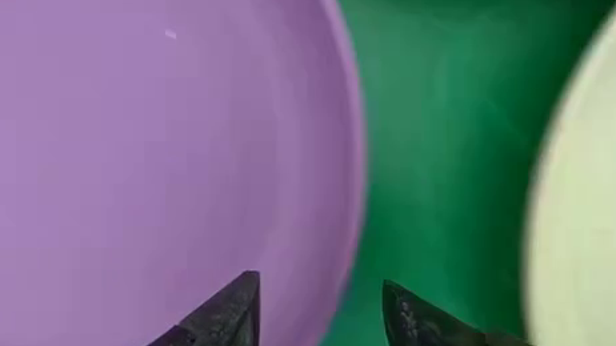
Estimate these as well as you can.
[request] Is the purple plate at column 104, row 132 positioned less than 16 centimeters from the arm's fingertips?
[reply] yes
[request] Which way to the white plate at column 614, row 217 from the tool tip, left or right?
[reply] right
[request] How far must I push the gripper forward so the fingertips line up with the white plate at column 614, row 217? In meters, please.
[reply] 0.011
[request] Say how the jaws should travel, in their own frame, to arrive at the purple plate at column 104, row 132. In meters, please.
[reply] left: 0.065, up: 0.031, forward: 0.042
